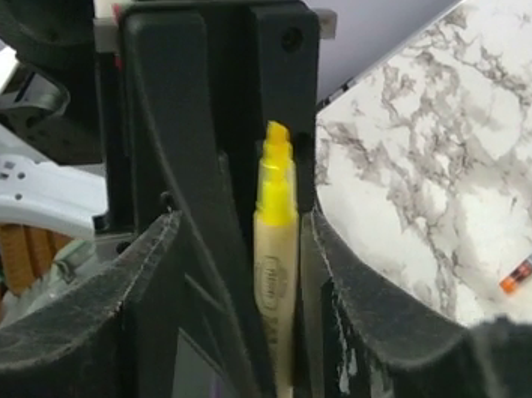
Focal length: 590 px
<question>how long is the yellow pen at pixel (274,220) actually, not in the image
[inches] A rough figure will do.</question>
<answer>3</answer>
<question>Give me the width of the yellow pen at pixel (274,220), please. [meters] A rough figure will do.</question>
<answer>0.01</answer>
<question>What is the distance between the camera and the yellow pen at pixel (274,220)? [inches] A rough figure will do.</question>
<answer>6</answer>
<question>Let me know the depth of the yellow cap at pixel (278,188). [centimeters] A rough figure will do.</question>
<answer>15</answer>
